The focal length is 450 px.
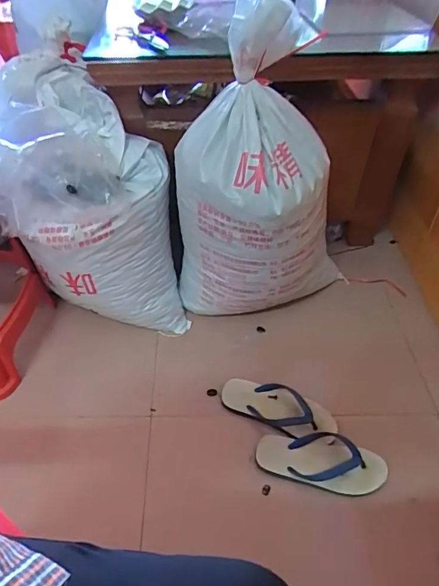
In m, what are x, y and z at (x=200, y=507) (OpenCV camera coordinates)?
(-0.035, 0.393, 0.812)

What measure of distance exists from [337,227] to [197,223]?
50.9 cm

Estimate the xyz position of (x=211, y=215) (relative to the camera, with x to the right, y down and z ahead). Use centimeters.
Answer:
(-1.6, -14.9, 86.6)

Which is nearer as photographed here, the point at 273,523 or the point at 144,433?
the point at 273,523

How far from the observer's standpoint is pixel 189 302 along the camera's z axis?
3.567 feet

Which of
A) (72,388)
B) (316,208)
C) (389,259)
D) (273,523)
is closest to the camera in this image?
(273,523)

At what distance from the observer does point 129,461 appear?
2.789 feet

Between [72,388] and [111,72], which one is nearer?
[111,72]

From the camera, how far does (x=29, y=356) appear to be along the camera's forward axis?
1.11 meters

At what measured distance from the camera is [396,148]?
43.87 inches

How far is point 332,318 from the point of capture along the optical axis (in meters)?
1.09

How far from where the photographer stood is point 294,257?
93.7 cm

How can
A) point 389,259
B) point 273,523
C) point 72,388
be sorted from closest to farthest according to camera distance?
point 273,523
point 72,388
point 389,259

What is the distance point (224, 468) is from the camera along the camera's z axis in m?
0.84

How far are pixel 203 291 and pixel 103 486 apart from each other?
1.510 feet

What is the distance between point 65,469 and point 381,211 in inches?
39.43

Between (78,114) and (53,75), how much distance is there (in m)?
0.12

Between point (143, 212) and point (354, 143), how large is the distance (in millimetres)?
559

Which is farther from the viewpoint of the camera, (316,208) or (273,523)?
(316,208)

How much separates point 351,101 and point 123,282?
2.214 ft

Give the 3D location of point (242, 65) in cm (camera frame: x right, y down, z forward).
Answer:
(3.9, -39.4, 78.8)

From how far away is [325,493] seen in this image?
799 mm

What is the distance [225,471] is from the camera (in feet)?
2.74
